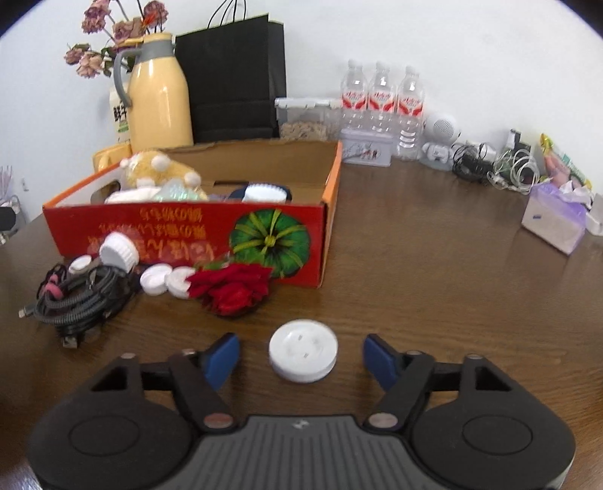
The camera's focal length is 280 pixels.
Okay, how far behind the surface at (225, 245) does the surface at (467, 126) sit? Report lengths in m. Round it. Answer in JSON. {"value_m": 0.32}
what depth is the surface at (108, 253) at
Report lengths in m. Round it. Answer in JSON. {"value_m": 0.21}
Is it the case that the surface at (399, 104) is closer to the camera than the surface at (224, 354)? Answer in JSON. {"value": false}
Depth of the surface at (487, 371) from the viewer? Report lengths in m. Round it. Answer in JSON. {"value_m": 0.07}
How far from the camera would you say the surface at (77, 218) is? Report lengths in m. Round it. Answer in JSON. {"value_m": 0.21}
